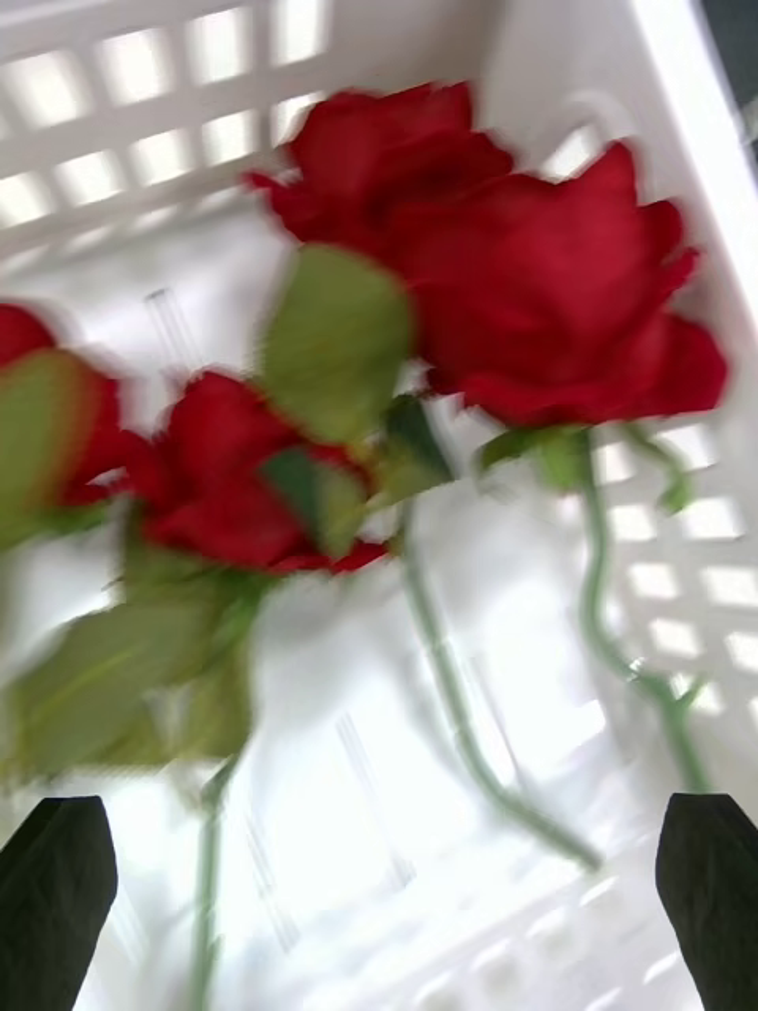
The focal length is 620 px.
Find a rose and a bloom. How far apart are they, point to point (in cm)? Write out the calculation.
Rose: pixel (517, 300), depth: about 15.7 cm
Bloom: pixel (354, 166), depth: about 17.4 cm
Difference in the image plane: about 6.1 cm
Depth difference = 17.4 - 15.7 = 1.7 cm
Total distance = sqrt(difference in the image plane^2 + depth difference^2) = sqrt(6.1^2 + 1.7^2) = 6.3 cm
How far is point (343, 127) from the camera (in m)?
0.175
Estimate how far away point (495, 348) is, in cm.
16.1
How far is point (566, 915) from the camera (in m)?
0.245
